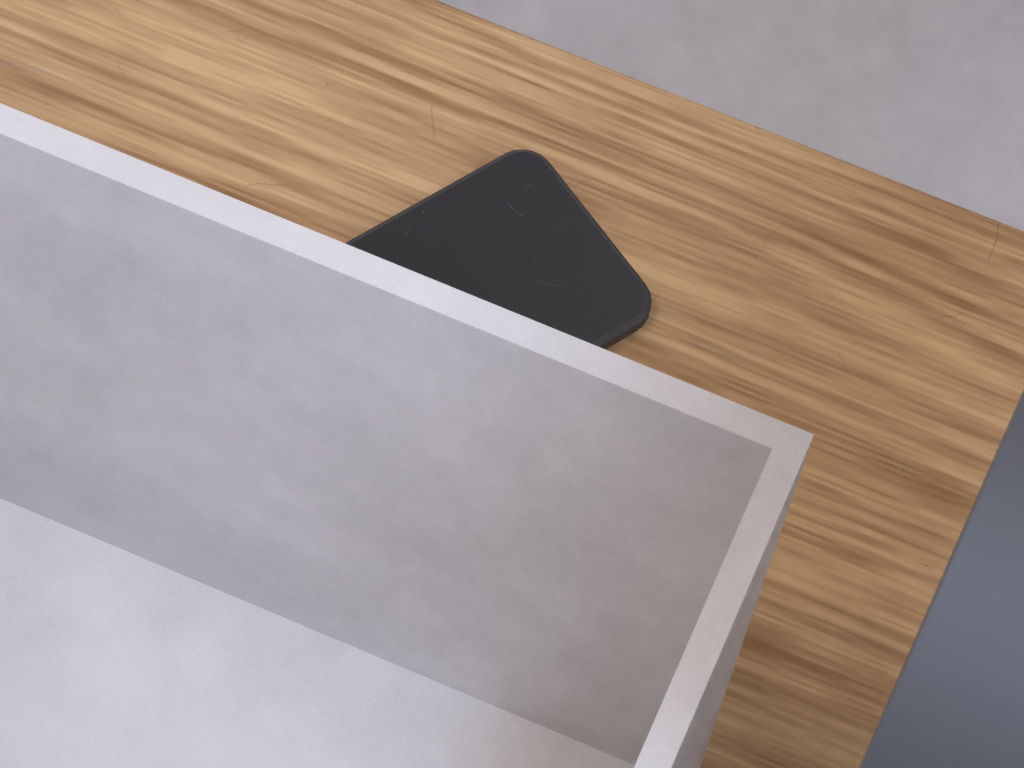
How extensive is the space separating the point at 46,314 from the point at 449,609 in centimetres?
14.5

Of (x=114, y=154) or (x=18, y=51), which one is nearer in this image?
(x=114, y=154)

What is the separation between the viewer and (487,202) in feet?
3.75

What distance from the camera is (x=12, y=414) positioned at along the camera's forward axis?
3.394 ft

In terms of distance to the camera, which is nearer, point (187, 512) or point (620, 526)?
point (620, 526)

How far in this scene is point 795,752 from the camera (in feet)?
3.53

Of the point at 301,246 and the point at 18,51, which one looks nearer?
the point at 301,246

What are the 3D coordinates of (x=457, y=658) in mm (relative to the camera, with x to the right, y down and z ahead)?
(-16, 79, 1053)

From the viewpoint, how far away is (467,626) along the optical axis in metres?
1.03

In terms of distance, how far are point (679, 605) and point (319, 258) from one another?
149mm

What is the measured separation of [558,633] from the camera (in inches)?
39.79

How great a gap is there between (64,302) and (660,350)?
23.9 cm

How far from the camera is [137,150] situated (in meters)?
1.15

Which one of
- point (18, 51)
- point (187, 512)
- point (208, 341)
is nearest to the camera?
point (208, 341)

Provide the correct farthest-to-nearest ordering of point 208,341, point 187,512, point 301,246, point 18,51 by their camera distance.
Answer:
1. point 18,51
2. point 187,512
3. point 208,341
4. point 301,246

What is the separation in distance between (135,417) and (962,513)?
0.880 ft

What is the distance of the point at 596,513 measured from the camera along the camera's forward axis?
93.9 centimetres

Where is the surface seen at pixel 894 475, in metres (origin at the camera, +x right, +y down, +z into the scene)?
(0.117, 0.028, 1.120)

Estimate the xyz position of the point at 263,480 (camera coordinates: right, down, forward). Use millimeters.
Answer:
(-68, 27, 1004)

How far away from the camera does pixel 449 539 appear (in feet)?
3.24

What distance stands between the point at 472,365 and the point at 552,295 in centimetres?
23.4

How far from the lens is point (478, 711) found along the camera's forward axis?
3.511ft

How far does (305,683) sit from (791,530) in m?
0.16
